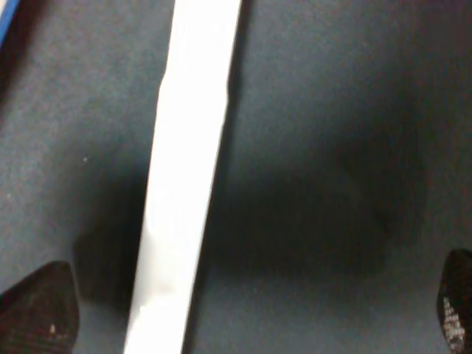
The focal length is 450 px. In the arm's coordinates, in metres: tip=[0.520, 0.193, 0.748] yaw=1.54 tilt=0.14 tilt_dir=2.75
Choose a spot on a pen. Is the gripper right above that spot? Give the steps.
Pen: at (188, 169)
Going straight down, the gripper lands at: (250, 275)
Gap right in the image: about -0.016 m
Gap up in the image: about 0.035 m
Image right, in the arm's axes = (cos(yaw), sin(yaw)) = (cos(1.54), sin(1.54)) = (0.031, 1.000)
Image up, in the arm's axes = (-sin(yaw), cos(yaw)) = (-1.000, 0.031)
Move = gap right * image right + gap up * image up = -0.016 * (0.031, 1.000) + 0.035 * (-1.000, 0.031) = (-0.035, -0.015) m
New position = tip + move = (0.520, 0.193) + (-0.035, -0.015) = (0.485, 0.178) m
Length of the move = sqrt((-0.035)^2 + (-0.015)^2) = 0.038 m
Lined up (within 0.02 m)? 0.038 >= 0.02, so no
